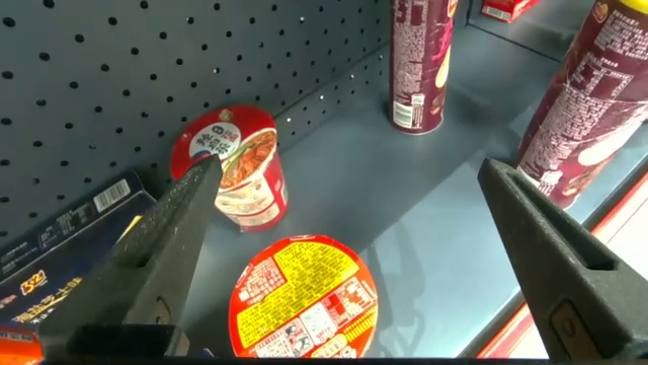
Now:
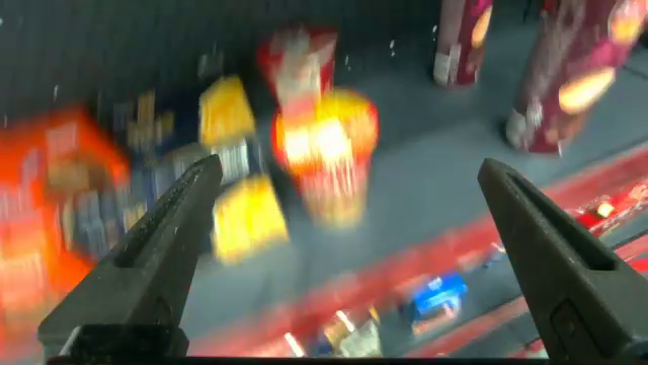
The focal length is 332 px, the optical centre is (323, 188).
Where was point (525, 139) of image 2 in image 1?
hidden
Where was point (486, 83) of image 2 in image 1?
[459, 116]
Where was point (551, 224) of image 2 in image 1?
on the gripper
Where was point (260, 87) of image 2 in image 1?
hidden
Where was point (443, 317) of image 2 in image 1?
hidden
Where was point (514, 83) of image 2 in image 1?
[490, 110]
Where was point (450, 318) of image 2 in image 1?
hidden
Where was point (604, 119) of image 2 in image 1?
hidden
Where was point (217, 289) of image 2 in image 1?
out of view
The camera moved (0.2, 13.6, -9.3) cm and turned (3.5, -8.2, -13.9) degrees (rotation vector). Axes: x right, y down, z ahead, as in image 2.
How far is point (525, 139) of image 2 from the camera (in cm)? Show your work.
In image 1: hidden, so can't triangulate
Depth ≈ 36.0 cm
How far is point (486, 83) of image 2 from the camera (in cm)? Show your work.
In image 1: (459, 116)
Lens distortion: small
With the camera's turn undone = (459, 116) rotated by (-3.5, 8.2, 13.9) degrees = (529, 175)
Parallax in y = 175 − 83 = 92 px
Pixels from centre = 175 − 188 = -13 px
Depth = (focal length × move down − pixels from centre × move ahead) ÷ parallax = (332 × 13.6 − (-13) × (-9.3)) ÷ 92 = (4515.2 − 120.9) ÷ 92 = 4394.3 ÷ 92 = 47.8 cm
